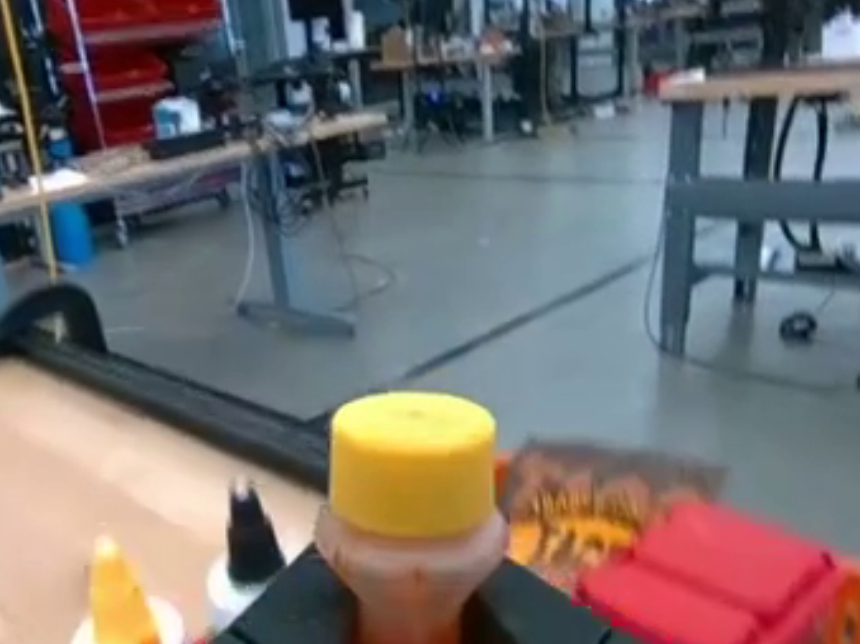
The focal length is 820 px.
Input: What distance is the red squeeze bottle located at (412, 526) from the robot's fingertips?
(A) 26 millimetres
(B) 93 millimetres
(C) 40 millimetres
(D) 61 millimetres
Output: (A) 26 millimetres
